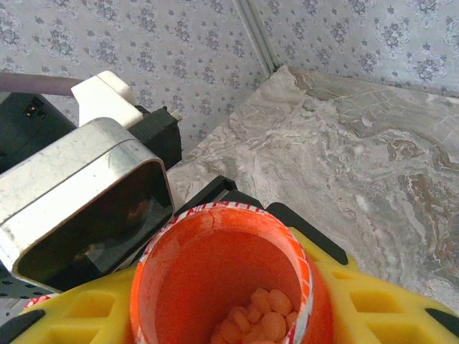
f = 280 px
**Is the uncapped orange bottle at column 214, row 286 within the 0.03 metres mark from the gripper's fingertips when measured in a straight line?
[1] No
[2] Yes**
[2] Yes

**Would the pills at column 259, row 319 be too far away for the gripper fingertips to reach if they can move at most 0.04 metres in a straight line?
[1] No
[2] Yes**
[1] No

